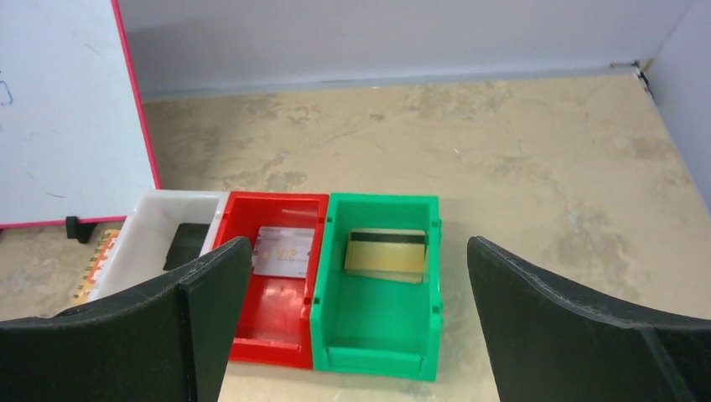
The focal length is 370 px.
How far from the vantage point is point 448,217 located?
46.5 cm

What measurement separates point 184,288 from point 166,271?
1.387 feet

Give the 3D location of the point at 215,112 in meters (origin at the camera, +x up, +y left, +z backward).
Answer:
(0.161, 0.251, -0.617)

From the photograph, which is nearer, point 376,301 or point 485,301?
point 485,301

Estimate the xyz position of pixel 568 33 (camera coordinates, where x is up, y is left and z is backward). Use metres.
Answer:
(0.261, -0.309, -0.542)

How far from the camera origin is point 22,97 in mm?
450

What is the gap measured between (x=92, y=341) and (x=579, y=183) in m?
0.52

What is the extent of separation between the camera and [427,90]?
1.921 feet

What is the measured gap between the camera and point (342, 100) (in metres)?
0.60

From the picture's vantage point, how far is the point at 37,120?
45.6cm

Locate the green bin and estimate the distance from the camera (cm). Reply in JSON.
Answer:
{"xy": [377, 335], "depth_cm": 39.8}

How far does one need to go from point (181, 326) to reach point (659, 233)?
20.19 inches

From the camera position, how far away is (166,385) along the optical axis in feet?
0.28

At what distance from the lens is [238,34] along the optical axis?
0.58 meters

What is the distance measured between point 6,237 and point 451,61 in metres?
0.73

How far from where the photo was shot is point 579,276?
40.7cm

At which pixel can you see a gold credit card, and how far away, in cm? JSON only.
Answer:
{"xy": [386, 253], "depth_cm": 43.4}

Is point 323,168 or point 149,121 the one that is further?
point 149,121

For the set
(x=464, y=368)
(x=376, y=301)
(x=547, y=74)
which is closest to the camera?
(x=464, y=368)
